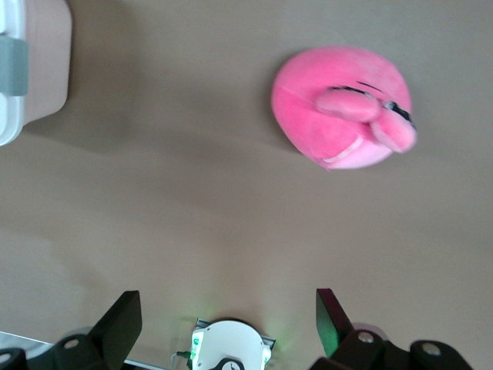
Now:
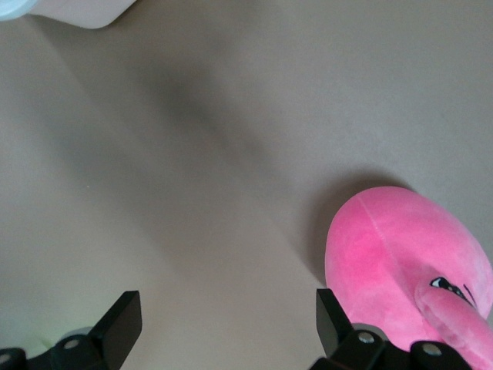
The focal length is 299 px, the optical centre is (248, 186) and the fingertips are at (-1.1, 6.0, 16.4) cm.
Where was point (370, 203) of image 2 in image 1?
[279, 78]
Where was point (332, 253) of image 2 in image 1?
[282, 126]
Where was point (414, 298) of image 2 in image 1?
[323, 111]
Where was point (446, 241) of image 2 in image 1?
[329, 65]
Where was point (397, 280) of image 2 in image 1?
[313, 109]
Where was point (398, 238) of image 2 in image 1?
[300, 85]
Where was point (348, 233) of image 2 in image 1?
[278, 106]
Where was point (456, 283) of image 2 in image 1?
[348, 84]
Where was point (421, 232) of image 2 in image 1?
[311, 71]
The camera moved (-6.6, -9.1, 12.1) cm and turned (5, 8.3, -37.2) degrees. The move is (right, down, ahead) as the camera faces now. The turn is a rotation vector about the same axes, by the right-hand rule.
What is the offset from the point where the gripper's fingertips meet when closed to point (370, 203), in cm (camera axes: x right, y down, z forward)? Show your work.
Match in image 1: (279, 78)
Lens distortion: small
Corrected for the turn = (279, 78) rotated by (-5, -8.3, 37.2) degrees = (287, 132)
Parallax in x = 287 − 370 = -83 px
Pixels from centre = 287 − 248 = 39 px
Depth = (focal length × move right − pixels from centre × move ahead) ÷ parallax = (299 × (-6.6) − 39 × 12.1) ÷ (-83) = (-1973.4 − 471.9) ÷ (-83) = -2445.3 ÷ (-83) = 29.5 cm
Right of the camera = (x − centre x) × depth ÷ focal length = (370 − 248) × 29.5 ÷ 299 = 12.0 cm
Down from the camera = (y − centre y) × depth ÷ focal length = (203 − 186) × 29.5 ÷ 299 = 1.7 cm
Offset = (right, down, depth) − fingertips = (12.0, 1.7, 29.5) − (-1.1, 6.0, 16.4) = (13.1, -4.3, 13.1) cm
Is that point where the fingertips would close? no
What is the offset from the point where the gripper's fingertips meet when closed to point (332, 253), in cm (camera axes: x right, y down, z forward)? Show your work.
Match in image 1: (282, 126)
Lens distortion: small
Corrected for the turn = (282, 126) rotated by (-5, -8.3, 37.2) degrees = (262, 170)
Parallax in y = 170 − 253 = -83 px
Pixels from centre = 170 − 186 = -16 px
Depth = (focal length × move down − pixels from centre × move ahead) ÷ parallax = (299 × (-9.1) − (-16) × 12.1) ÷ (-83) = (-2720.9 − (-193.6)) ÷ (-83) = -2527.3 ÷ (-83) = 30.4 cm
Right of the camera = (x − centre x) × depth ÷ focal length = (332 − 248) × 30.4 ÷ 299 = 8.5 cm
Down from the camera = (y − centre y) × depth ÷ focal length = (253 − 186) × 30.4 ÷ 299 = 6.8 cm
Offset = (right, down, depth) − fingertips = (8.5, 6.8, 30.4) − (-1.1, 6.0, 16.4) = (9.6, 0.8, 14.0) cm
Is that point where the fingertips would close? no
